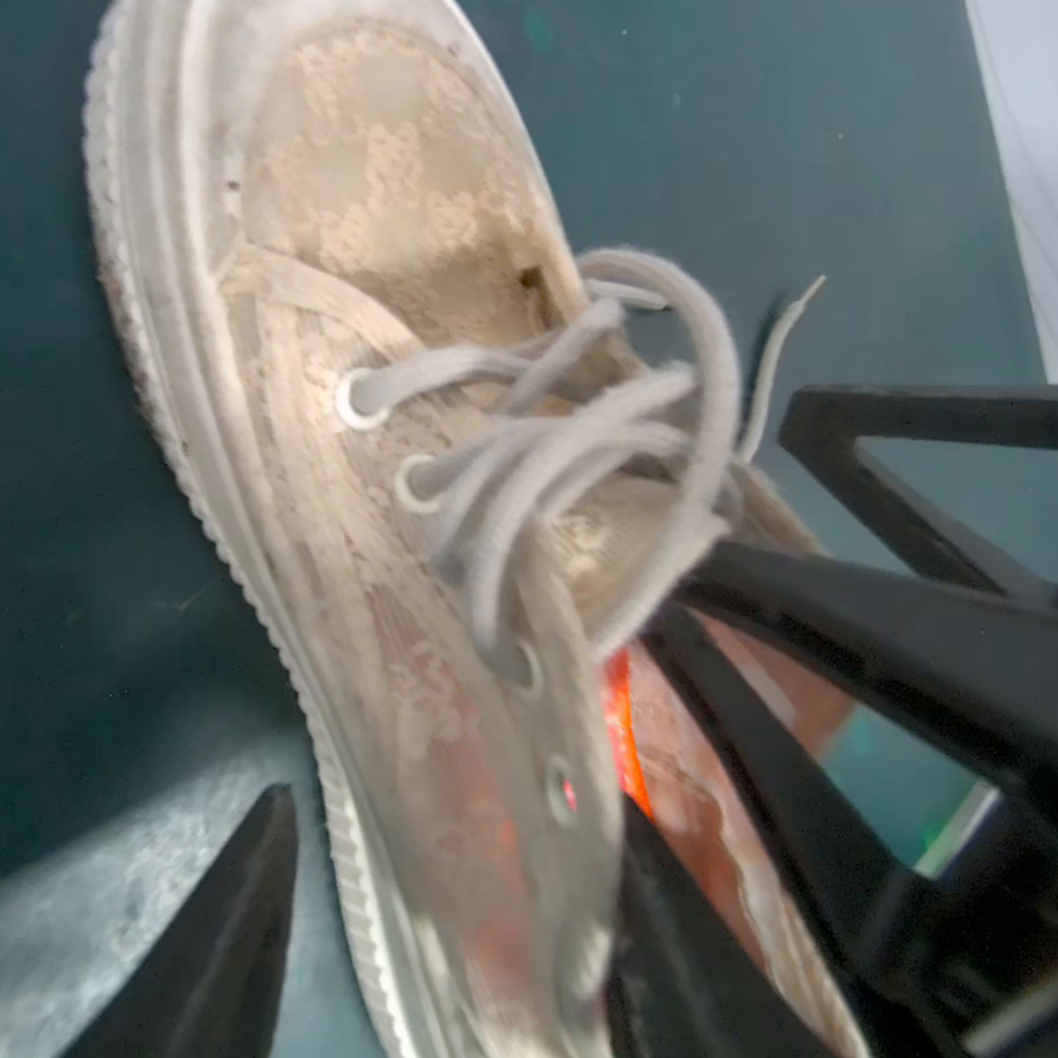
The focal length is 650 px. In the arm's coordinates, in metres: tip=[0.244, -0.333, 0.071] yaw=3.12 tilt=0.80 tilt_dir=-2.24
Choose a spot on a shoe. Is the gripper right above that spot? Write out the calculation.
Shoe: at (458, 486)
Spot straight below the gripper: (392, 799)
Offset right in the picture ≈ 0.002 m
Offset up in the picture ≈ 0.049 m
Picture right, in the arm's axes = (cos(yaw), sin(yaw)) = (cos(3.12), sin(3.12)) = (-1.000, 0.022)
Picture up, in the arm's axes = (-sin(yaw), cos(yaw)) = (-0.022, -1.000)
Move = offset right * picture right + offset up * picture up = 0.002 * (-1.000, 0.022) + 0.049 * (-0.022, -1.000) = (-0.003, -0.049) m
New position = tip + move = (0.244, -0.333) + (-0.003, -0.049) = (0.241, -0.382) m
Distance to move = sqrt((-0.003)^2 + (-0.049)^2) = 0.049 m
Lined up (within 0.02 m)? 0.049 >= 0.02, so no
